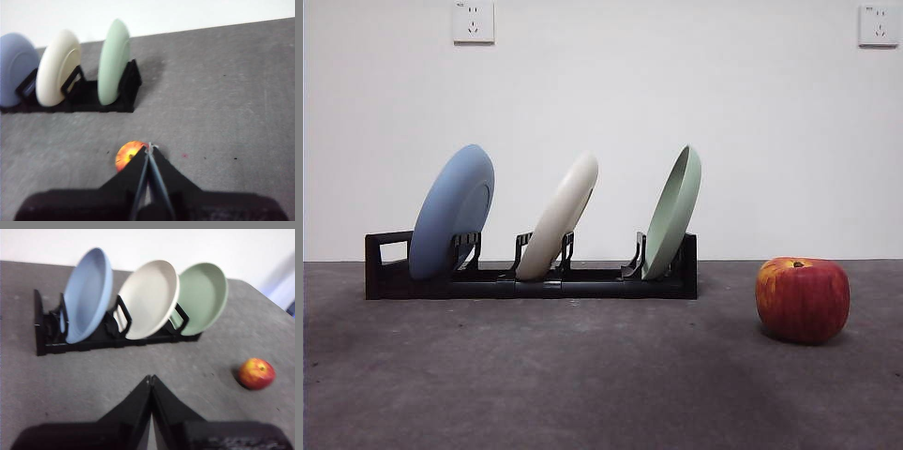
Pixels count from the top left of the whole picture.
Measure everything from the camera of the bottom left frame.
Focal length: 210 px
### Give me the width of the red apple at (x=256, y=373), please. Measure in mm. Number only.
78

### i need the depth for the blue plate at (x=88, y=293)
Measure in mm. Number only.
456

